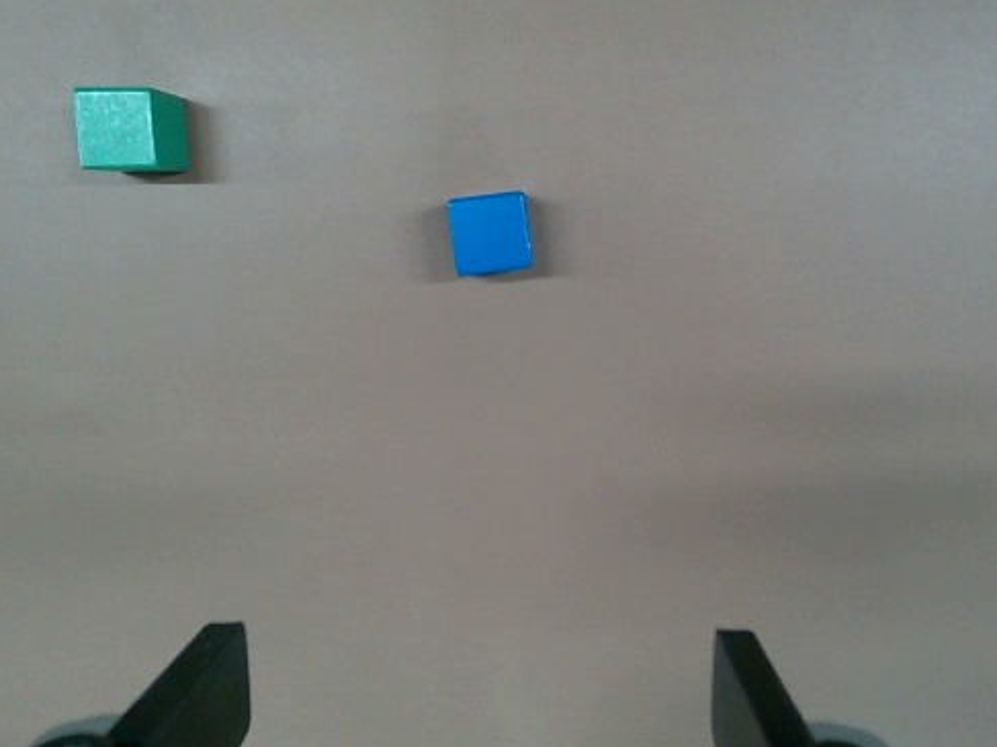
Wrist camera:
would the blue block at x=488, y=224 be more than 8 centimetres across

no

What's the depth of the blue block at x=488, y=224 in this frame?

Somewhere near 51.3 centimetres.

